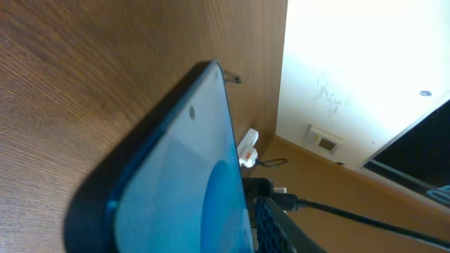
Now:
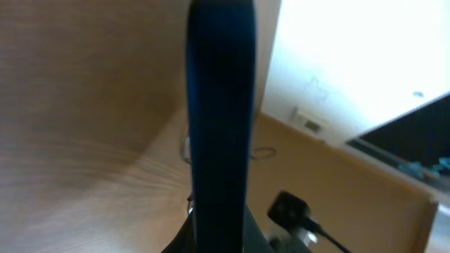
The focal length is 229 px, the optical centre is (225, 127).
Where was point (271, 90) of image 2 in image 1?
[282, 107]
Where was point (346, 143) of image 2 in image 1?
[365, 165]
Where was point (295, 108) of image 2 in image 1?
[308, 126]
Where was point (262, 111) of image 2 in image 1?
[277, 134]
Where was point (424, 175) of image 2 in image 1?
out of view
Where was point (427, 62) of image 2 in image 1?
[426, 56]
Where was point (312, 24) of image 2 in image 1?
[314, 31]
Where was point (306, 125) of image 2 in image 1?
[320, 144]
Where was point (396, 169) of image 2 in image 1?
[425, 196]
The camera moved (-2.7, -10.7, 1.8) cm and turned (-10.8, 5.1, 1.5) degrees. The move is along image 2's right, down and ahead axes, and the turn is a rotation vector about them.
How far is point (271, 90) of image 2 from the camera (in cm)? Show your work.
Match in image 1: (282, 107)
Lens distortion: small
Without the rotation = (282, 107) rotated by (10.8, -5.1, -1.5) degrees = (261, 62)
Parallax in y = 62 - 90 = -28 px
Pixels from centre = 62 - 127 = -65 px
Depth = (focal length · move down - pixels from centre · move ahead) / parallax = (229 · (-10.7) - (-65) · 1.8) / (-28) = (-2450.3 - (-117)) / (-28) = -2333.3 / (-28) = 83.3 cm
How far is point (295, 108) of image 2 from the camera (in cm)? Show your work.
Match in image 1: (308, 126)
Lens distortion: small
Without the rotation = (308, 126) rotated by (10.8, -5.1, -1.5) degrees = (286, 81)
Parallax in y = 81 - 108 = -27 px
Pixels from centre = 81 - 127 = -46 px
Depth = (focal length · move down - pixels from centre · move ahead) / parallax = (229 · (-10.7) - (-46) · 1.8) / (-27) = (-2450.3 - (-82.8)) / (-27) = -2367.5 / (-27) = 87.7 cm
